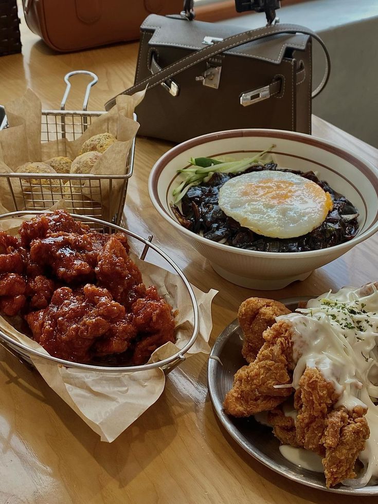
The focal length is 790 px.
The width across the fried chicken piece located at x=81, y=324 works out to 54 mm.
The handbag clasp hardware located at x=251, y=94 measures 13 mm across.
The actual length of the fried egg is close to 104 mm.
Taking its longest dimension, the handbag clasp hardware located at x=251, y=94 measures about 35 mm.
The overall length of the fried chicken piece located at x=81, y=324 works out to 76 mm.
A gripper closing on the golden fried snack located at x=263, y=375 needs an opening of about 40 mm.
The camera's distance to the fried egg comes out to 715 mm.
